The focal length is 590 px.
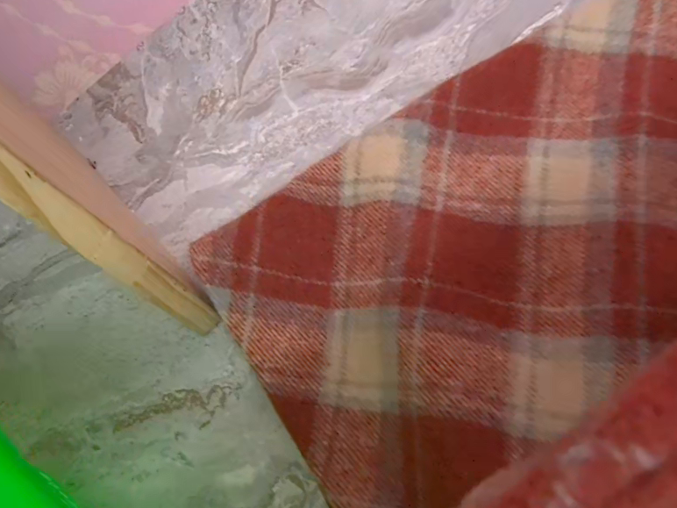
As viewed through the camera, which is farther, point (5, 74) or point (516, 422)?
point (5, 74)

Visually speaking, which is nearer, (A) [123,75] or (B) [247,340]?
(B) [247,340]

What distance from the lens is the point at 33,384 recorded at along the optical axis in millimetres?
336

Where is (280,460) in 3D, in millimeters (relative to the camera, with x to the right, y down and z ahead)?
(-25, 88, 266)

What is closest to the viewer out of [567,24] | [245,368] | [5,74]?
[245,368]

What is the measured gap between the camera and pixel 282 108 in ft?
1.192

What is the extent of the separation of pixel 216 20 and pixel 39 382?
241 mm

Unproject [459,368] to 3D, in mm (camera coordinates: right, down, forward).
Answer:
(55, 48, 254)

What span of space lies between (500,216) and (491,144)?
40mm

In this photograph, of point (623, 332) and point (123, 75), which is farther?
point (123, 75)

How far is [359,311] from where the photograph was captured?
284 mm

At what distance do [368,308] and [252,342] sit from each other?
0.061m

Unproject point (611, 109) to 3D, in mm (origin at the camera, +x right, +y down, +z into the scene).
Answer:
(136, -66, 284)

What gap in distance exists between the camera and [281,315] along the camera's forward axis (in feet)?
0.979

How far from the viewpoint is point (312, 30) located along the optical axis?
1.259 ft

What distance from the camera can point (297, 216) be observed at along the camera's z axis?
1.054 ft

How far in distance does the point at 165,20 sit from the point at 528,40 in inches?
10.11

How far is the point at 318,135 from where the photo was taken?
344 mm

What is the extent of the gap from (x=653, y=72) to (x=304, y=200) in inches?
7.39

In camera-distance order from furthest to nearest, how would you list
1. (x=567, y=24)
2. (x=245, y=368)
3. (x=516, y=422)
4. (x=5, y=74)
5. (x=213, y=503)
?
(x=5, y=74) > (x=567, y=24) > (x=245, y=368) > (x=213, y=503) > (x=516, y=422)

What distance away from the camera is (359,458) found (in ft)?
0.831

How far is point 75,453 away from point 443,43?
283 millimetres

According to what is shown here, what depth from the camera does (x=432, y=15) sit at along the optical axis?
35.3 centimetres
